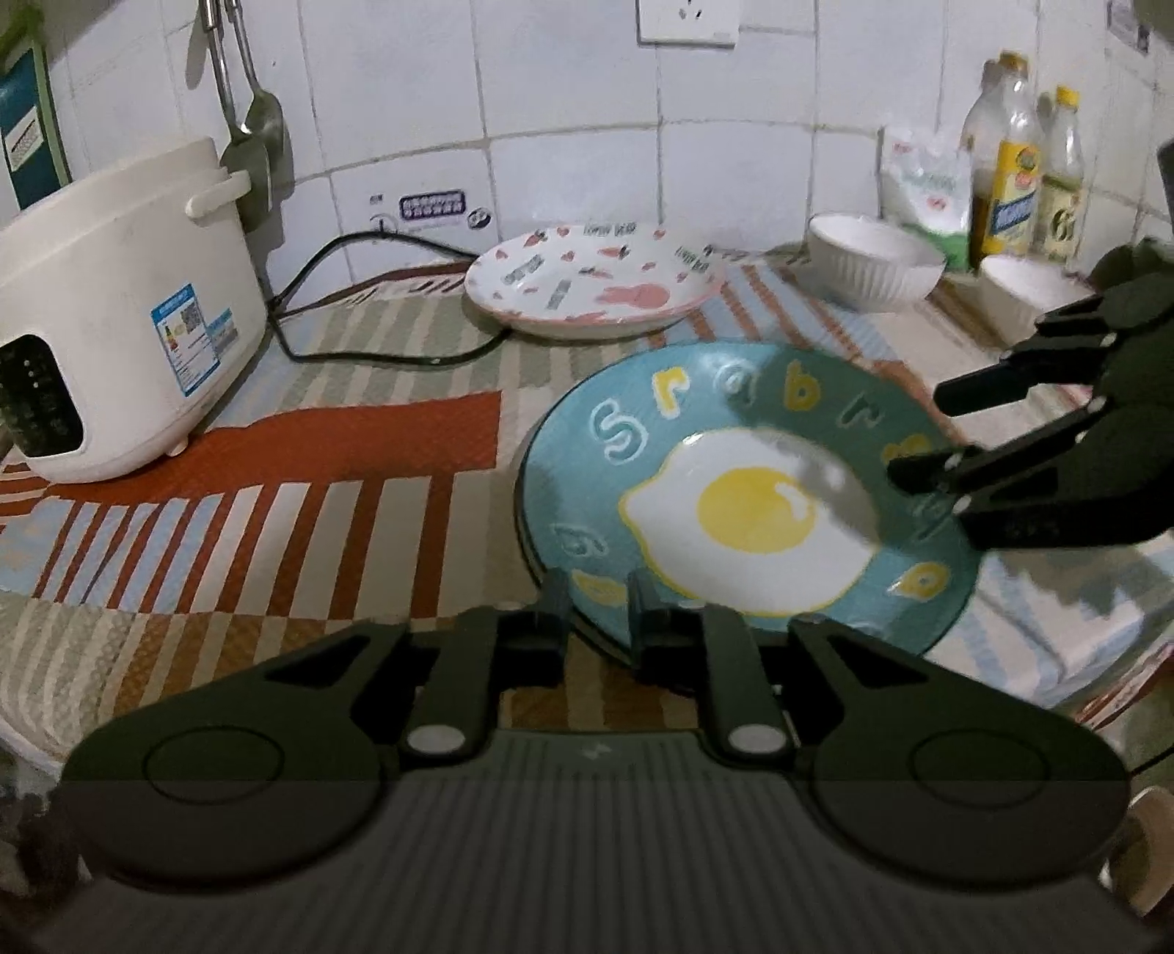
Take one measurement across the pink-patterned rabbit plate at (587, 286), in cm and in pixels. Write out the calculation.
Physical size: about 19.8 cm
Opposite edges: (464, 287), (724, 277)
Size in pixels = sqrt((724 - 464)^2 + (287 - 277)^2) = 260 px
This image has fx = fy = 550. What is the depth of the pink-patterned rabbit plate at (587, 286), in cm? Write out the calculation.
Distance from the camera = focal length * physical size / size in pixels = 550 * 19.8 / 260 = 41.9 cm
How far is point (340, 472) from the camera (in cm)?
29.1
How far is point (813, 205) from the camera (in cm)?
47.5
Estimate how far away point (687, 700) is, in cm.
18.3
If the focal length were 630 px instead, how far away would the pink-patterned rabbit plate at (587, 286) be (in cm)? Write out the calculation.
Distance from the camera = focal length * physical size / size in pixels = 630 * 19.8 / 260 = 48.0 cm
